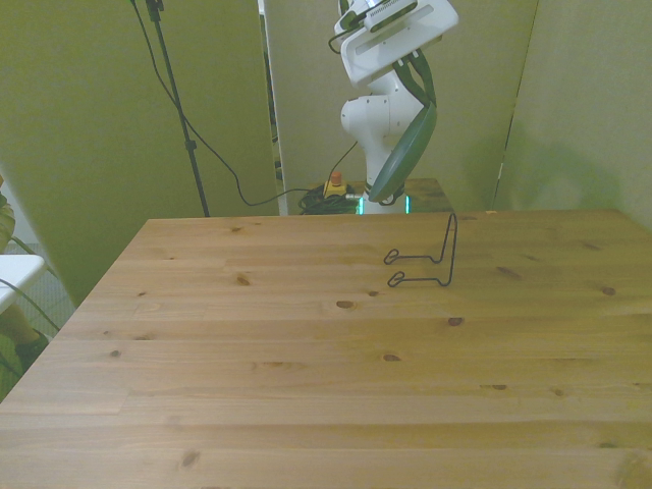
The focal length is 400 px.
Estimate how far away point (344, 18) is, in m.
0.658
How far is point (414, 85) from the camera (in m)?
0.655
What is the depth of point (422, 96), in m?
0.652
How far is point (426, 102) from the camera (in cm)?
65.5
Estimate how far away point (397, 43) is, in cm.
65.4
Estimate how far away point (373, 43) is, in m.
0.662
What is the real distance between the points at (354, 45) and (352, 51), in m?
0.012
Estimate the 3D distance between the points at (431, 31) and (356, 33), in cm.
12.3
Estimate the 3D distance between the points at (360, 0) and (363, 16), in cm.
2.5
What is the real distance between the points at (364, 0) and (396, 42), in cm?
8.4
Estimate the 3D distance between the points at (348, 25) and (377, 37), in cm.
5.1
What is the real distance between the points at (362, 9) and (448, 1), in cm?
13.9
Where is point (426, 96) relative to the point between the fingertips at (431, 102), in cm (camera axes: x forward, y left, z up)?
-0.9, 1.1, 0.7
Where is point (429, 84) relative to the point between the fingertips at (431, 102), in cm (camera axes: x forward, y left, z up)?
-1.0, 0.6, 2.7
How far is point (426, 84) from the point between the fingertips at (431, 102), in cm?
3.0
